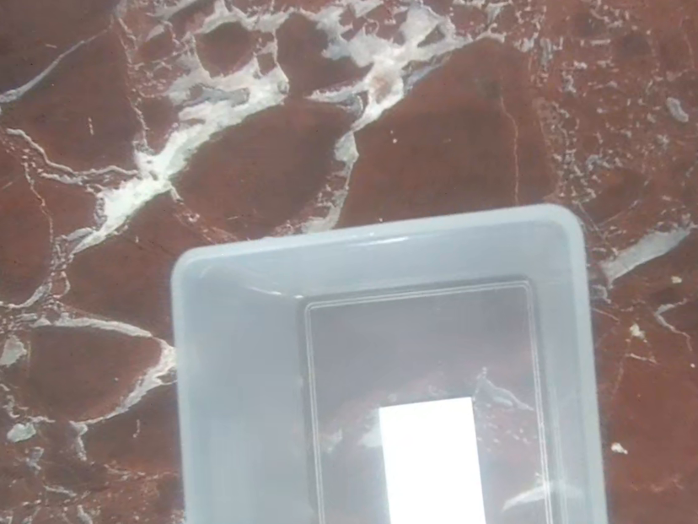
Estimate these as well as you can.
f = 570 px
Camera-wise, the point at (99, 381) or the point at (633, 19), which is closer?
Closer: the point at (633, 19)
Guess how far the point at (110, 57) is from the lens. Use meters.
Depth: 0.268 metres.
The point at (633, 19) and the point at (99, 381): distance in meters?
It's about 0.249 metres.
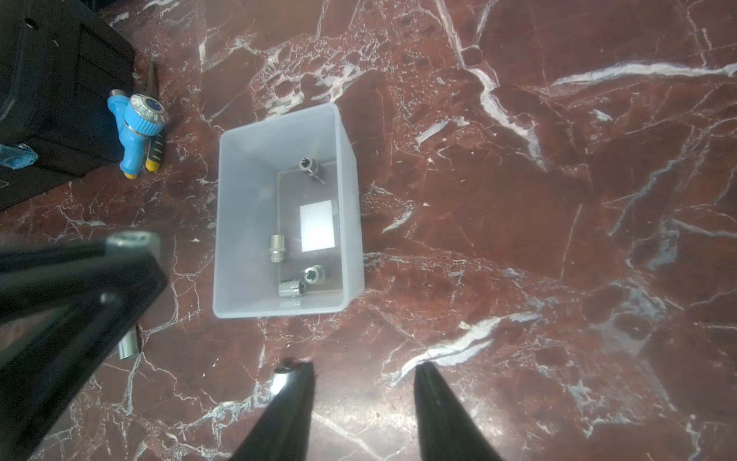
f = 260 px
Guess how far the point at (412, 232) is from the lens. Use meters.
Depth: 0.238 metres.
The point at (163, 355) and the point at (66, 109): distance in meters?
It's about 0.282 metres.
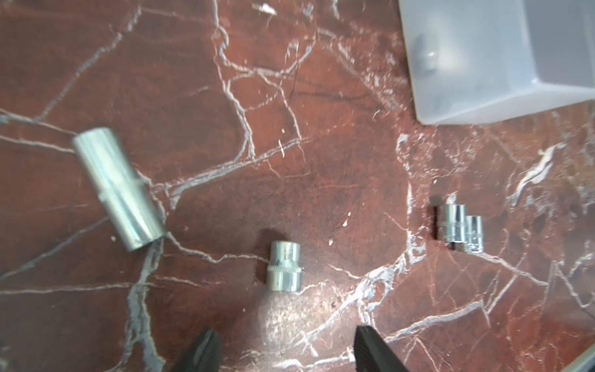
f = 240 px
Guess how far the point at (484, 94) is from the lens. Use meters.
Depth: 0.147 metres.
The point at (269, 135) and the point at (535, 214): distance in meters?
It's about 0.277 metres.
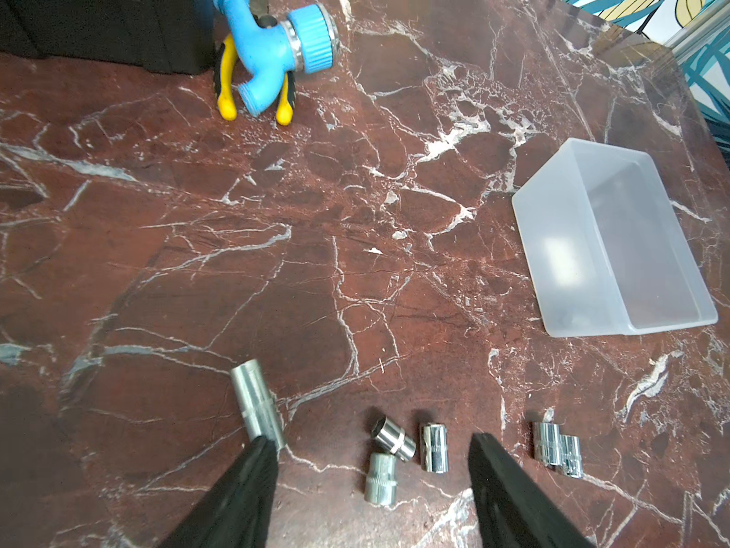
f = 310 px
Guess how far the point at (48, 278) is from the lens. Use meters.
Depth: 0.168 metres.
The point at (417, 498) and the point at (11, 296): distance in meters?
It's about 0.249 metres.
